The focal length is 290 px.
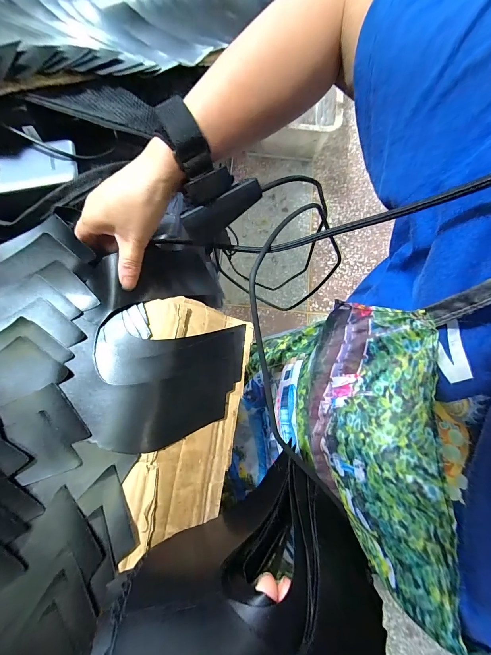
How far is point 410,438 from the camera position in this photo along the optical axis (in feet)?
0.551

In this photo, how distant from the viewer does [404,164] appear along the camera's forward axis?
201mm

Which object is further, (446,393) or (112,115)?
(112,115)

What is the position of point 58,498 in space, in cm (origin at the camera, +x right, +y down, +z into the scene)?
(-15.0, 13.7, 23.4)

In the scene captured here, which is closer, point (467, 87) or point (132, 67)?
point (467, 87)

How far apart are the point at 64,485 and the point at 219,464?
130 millimetres

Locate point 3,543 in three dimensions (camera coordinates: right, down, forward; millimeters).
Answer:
(-183, 163, 222)

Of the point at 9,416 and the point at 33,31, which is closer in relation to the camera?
the point at 9,416

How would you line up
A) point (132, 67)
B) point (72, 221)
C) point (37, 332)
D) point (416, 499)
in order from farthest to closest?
point (132, 67), point (72, 221), point (37, 332), point (416, 499)

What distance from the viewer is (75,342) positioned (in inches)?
10.44

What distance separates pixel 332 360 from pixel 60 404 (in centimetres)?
23.2

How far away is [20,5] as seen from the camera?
11.87 inches

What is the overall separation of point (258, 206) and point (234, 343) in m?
0.983

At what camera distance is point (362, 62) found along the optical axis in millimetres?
199

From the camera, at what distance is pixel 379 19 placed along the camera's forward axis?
0.181 metres

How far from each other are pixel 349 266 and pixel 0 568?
3.827ft

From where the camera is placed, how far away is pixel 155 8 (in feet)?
1.228

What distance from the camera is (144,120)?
0.314m

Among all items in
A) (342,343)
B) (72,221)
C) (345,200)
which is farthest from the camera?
(345,200)

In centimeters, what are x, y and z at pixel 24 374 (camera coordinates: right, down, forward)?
(-19.0, 4.1, 25.3)

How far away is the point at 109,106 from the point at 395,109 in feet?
0.926

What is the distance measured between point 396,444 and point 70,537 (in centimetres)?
24.6

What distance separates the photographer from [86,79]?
0.308 m
